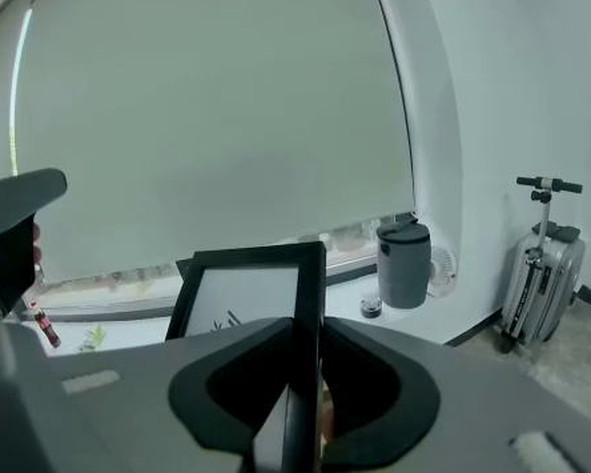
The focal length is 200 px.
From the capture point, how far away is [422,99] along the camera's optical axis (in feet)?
1.69

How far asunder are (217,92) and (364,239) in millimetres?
857

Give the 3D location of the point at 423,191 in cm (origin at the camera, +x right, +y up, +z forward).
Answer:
(48.2, 16.6, 65.6)

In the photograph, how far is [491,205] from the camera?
535 mm

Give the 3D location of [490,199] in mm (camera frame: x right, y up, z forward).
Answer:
(692, 121, 524)

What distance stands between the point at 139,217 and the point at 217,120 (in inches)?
15.83

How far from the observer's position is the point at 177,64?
452mm

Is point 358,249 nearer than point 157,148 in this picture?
No

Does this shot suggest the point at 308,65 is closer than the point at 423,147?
Yes

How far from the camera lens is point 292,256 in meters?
0.13

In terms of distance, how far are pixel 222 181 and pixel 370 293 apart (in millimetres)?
581

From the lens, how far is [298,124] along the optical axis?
560 mm

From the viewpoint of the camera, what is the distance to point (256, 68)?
1.615 feet

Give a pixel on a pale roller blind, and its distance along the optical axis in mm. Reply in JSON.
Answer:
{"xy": [213, 81], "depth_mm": 489}

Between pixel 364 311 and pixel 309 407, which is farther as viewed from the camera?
pixel 364 311

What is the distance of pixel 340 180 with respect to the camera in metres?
0.63

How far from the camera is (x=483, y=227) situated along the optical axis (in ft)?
1.82

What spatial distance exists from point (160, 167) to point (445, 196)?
930 mm
